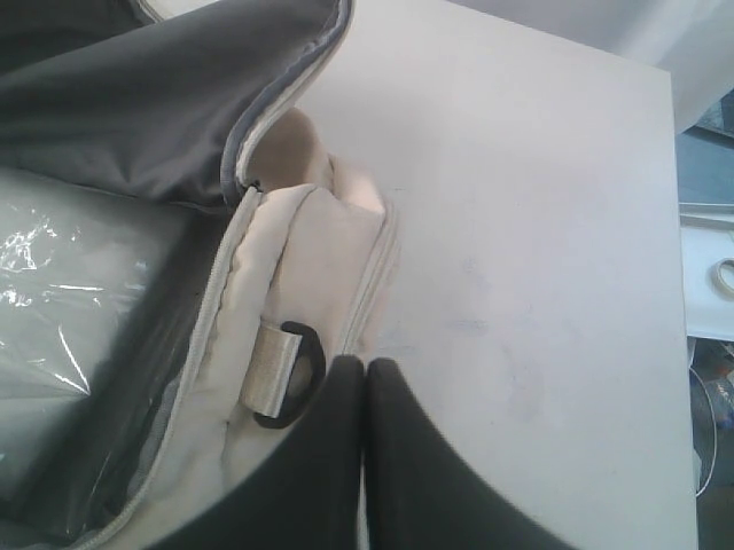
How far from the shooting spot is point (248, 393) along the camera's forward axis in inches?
10.31

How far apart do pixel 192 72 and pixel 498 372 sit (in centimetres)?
31.5

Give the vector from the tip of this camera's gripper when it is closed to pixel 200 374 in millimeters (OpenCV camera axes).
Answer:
(-70, 21, 121)

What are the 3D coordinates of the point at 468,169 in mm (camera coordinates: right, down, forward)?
(98, -77, 539)

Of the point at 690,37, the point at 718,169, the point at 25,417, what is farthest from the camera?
the point at 718,169

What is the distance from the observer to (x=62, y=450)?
30.9 cm

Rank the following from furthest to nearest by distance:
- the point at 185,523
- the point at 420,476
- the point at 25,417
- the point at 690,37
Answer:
the point at 690,37 → the point at 25,417 → the point at 185,523 → the point at 420,476

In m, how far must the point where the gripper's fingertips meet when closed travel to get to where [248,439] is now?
0.16

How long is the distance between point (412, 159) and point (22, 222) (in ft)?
1.05

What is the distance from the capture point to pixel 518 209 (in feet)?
1.74

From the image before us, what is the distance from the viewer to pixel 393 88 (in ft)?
1.86

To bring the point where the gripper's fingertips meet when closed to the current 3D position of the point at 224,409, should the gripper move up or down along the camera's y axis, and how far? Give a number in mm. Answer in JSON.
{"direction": "down", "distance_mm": 40}

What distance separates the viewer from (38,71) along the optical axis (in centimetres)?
32.2

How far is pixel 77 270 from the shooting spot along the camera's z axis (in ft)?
1.14

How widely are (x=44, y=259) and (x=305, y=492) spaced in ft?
1.10

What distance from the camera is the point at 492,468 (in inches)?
16.63

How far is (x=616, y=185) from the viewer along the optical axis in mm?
564

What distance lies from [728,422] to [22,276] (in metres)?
1.41

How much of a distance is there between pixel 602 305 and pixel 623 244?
0.233 feet

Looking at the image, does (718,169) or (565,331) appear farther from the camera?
(718,169)

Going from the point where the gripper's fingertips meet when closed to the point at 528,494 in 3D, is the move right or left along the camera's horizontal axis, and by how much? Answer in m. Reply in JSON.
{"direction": "right", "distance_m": 0.120}

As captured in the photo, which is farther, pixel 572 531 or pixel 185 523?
pixel 572 531

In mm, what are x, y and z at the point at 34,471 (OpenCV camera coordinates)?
(-175, 118, 302)

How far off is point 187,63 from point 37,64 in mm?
82

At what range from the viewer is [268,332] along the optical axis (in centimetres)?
26.6

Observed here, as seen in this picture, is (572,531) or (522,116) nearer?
(572,531)

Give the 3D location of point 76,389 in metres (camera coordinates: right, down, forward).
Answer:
(-0.163, 0.079, 0.322)
